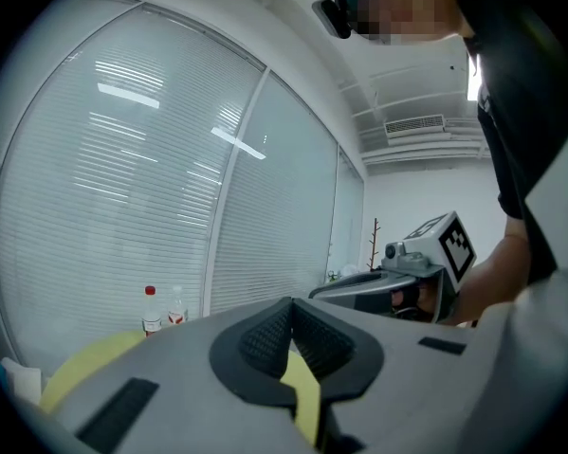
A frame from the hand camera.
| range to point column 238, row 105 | 67 centimeters |
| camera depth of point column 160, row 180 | 47 centimeters |
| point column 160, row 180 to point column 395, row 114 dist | 308 centimeters |
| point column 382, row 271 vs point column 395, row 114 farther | point column 395, row 114 |
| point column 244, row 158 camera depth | 73 centimeters |
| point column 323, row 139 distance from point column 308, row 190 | 65 centimeters |
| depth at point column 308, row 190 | 114 centimeters |
